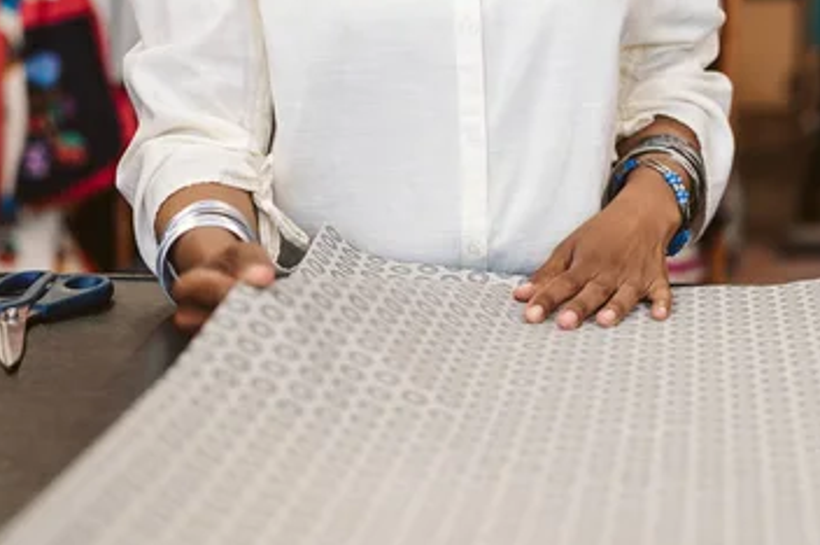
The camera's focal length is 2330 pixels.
- the point at (709, 490) camera distance: 1.49 m.
- the point at (727, 385) camera distance: 1.66 m.
- the silver bracelet at (196, 222) camera distance: 1.96 m.
- the beaded bracelet at (674, 189) camera distance: 2.11 m.
